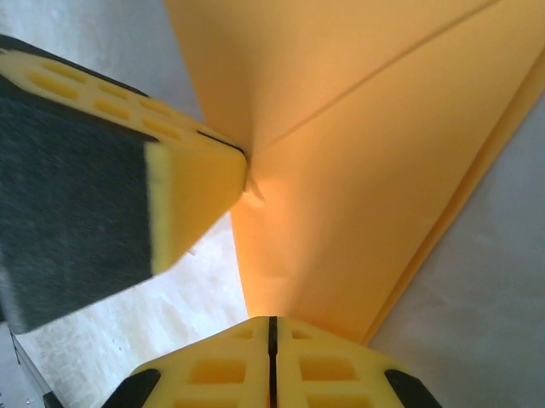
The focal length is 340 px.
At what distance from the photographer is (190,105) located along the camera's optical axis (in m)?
0.120

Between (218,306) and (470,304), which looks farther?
(218,306)

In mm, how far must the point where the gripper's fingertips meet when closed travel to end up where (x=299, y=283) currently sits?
17

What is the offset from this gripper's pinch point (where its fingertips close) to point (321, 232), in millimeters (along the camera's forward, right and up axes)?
(1, 13, 28)

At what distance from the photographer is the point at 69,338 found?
0.316 meters

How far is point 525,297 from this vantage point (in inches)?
2.55

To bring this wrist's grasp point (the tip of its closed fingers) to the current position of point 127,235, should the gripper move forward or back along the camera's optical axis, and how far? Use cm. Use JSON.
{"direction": "back", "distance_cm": 1.9}

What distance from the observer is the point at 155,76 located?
0.130m

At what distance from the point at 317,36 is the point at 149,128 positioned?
0.153 ft

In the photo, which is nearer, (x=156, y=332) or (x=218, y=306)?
(x=218, y=306)

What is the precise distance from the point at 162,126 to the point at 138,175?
0.86 inches

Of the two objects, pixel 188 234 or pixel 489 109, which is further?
pixel 188 234

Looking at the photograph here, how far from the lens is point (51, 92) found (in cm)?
6.8

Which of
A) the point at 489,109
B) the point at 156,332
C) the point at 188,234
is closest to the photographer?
the point at 489,109

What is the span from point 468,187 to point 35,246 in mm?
88

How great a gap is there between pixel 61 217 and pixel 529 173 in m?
0.089

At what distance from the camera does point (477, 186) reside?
0.217 feet

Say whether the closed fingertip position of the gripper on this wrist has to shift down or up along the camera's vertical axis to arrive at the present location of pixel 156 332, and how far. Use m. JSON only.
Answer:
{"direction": "down", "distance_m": 0.033}

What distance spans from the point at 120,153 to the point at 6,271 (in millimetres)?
33

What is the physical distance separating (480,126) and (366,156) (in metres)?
0.024

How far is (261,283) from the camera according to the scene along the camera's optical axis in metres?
0.115

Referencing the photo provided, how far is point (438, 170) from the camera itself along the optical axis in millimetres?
70

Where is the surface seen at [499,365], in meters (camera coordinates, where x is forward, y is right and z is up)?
(0.071, 0.048, -0.034)

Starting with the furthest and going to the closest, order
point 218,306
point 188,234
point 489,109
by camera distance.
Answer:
point 218,306
point 188,234
point 489,109

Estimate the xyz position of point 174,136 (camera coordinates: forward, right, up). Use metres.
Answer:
(0.085, -0.025, 0.018)

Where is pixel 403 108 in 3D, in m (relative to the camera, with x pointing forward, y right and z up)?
(0.072, 0.028, 0.022)

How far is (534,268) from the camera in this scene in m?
0.063
